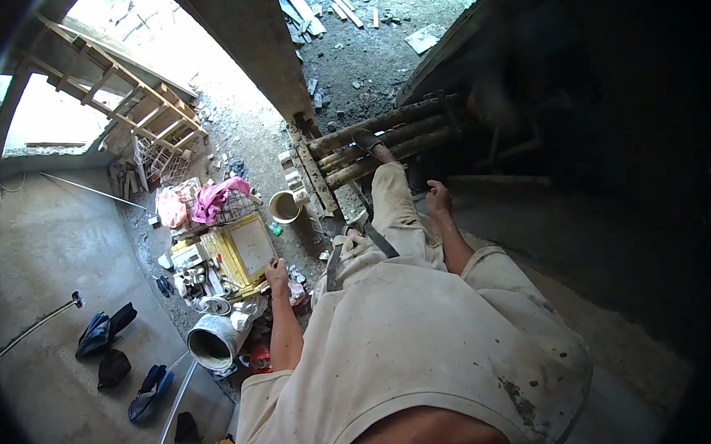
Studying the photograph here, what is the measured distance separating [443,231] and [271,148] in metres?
2.570

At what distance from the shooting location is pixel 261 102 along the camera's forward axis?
8.480 ft

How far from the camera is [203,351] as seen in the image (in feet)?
7.055

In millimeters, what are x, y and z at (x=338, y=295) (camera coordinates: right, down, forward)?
(-29, 130, 424)

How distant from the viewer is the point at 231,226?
224.5 cm

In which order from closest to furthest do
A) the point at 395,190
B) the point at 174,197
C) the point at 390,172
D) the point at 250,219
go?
the point at 395,190 < the point at 390,172 < the point at 174,197 < the point at 250,219

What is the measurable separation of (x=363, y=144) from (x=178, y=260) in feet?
6.905

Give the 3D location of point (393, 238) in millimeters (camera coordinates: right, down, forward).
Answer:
(81, 36, 528)

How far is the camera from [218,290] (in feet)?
7.160

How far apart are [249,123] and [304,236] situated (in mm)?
1520

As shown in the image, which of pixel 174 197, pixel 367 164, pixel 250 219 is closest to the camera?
pixel 367 164

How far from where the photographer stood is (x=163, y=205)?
70.17 inches

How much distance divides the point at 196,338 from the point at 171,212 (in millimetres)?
1394

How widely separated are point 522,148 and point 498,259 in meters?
2.095

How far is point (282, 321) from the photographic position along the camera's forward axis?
0.476 metres

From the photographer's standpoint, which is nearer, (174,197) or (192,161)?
(174,197)

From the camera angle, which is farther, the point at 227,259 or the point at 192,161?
the point at 192,161

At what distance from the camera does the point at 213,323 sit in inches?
82.57

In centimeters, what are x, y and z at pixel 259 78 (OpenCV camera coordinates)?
(-32.9, -50.7, 71.2)

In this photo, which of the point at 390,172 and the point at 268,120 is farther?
the point at 268,120

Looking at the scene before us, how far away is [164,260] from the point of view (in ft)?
8.541

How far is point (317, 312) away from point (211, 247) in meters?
2.214

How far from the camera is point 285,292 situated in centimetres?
56.5
